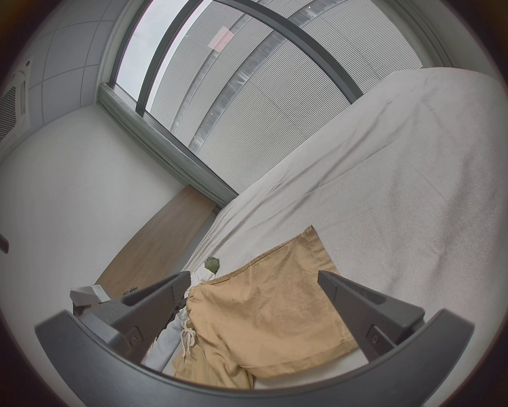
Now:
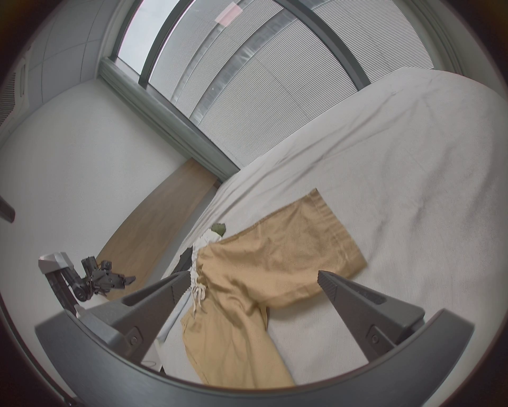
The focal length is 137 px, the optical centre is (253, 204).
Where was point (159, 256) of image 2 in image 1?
hidden
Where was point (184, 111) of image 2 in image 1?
[182, 139]
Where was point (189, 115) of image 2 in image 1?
[185, 142]
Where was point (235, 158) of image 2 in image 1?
[234, 184]
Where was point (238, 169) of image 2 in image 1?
[236, 195]
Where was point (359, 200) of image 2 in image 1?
[365, 244]
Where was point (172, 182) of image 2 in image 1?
[169, 210]
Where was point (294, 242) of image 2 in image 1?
[285, 297]
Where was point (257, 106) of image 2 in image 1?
[250, 130]
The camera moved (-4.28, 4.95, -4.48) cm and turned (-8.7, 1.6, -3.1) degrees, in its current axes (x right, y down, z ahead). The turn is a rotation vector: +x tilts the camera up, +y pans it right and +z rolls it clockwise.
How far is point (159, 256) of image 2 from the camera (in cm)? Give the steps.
Match in image 1: hidden, so can't triangulate
Estimated depth ~ 86.3 cm
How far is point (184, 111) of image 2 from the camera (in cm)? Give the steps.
Match in image 1: (182, 139)
Lens distortion: too large to triangulate
Estimated depth ~ 121.4 cm
